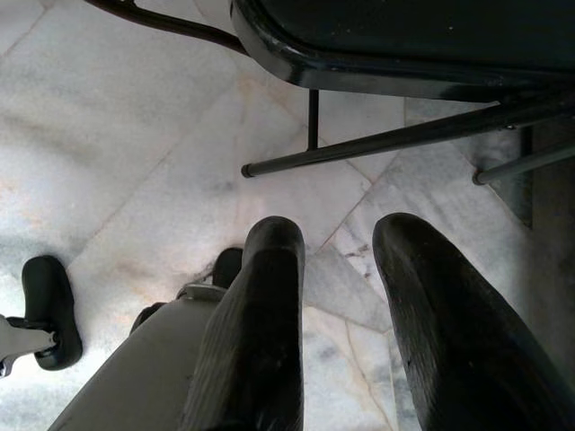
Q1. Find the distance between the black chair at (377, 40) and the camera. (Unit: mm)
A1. About 251 millimetres from the camera.

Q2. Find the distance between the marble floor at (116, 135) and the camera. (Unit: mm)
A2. About 635 millimetres from the camera.

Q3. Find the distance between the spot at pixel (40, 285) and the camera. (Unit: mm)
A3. About 607 millimetres from the camera.

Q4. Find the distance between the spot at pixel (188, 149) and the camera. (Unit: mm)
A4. About 647 millimetres from the camera.

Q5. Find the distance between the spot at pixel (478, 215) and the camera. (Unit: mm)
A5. About 696 millimetres from the camera.

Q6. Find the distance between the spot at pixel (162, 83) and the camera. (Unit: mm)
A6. About 640 millimetres from the camera.

